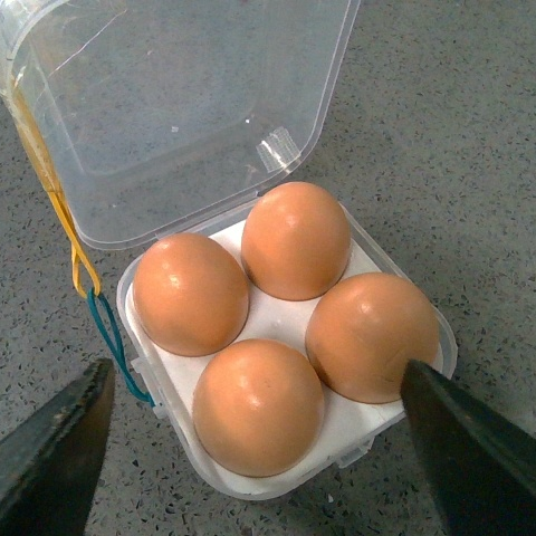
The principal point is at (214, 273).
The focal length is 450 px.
To reach the egg, what x, y, z offset in centimeters should be added to the fingertip position? Axes are the camera's: x right, y down, z forward.
Answer: (0.5, 1.6, 2.7)
